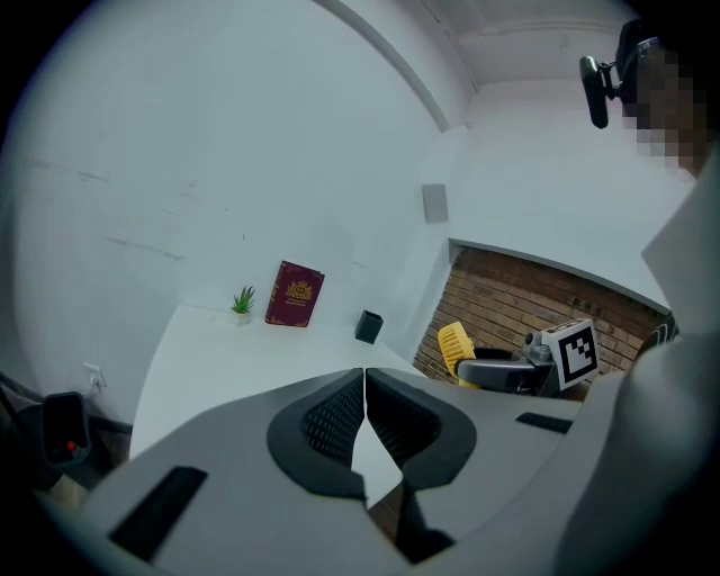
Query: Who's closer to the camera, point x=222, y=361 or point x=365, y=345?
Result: From the camera's viewpoint, the closer of point x=222, y=361 and point x=365, y=345 is point x=222, y=361.
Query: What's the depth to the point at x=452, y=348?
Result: Relative to the camera, the point at x=452, y=348 sits at a depth of 7.7 inches.
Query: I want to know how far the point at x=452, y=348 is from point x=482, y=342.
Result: From the point at x=452, y=348 to point x=482, y=342 it is 32.0 inches.
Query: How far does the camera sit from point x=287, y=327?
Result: From the viewpoint of this photo, point x=287, y=327 is 22.4 inches away.
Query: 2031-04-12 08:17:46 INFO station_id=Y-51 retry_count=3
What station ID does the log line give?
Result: Y-51
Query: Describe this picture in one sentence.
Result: A gripper with dark padded jaws points toward a white table against a white wall, with a dark red book, a small potted plant and a black container on it, and a brick wall and another robotic gripper off to the right.
